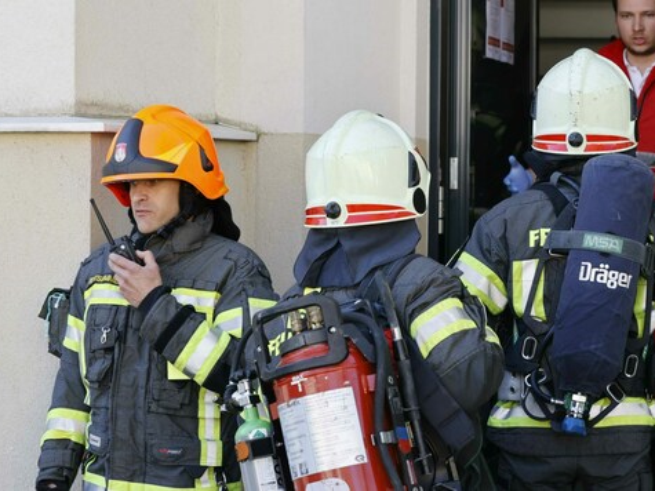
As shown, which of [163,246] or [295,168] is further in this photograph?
[295,168]

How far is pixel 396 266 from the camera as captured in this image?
420 cm

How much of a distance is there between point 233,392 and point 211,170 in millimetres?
1003

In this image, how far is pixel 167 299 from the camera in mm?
4500

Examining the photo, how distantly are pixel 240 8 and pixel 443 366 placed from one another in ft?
8.40

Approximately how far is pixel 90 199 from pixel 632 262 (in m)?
1.93

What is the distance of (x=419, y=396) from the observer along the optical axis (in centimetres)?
396

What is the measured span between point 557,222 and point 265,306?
36.1 inches

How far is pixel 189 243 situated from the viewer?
4.72 meters

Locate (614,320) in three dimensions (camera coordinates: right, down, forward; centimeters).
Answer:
(81, 21, 438)

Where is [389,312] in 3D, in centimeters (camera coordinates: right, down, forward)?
(16, 17, 399)

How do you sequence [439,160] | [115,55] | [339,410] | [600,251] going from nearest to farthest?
[339,410]
[600,251]
[115,55]
[439,160]

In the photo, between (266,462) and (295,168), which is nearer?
(266,462)

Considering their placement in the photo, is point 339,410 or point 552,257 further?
point 552,257

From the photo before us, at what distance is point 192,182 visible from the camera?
4.73 metres

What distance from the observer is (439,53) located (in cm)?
669

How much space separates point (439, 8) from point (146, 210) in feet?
7.86

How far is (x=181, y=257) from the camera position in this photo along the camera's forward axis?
4.73m

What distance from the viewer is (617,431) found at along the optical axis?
463cm

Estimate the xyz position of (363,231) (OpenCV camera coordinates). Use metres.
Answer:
(0.10, -0.04, 4.27)

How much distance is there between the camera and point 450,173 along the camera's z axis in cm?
686

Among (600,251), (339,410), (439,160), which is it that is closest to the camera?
(339,410)

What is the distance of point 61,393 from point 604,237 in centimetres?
175
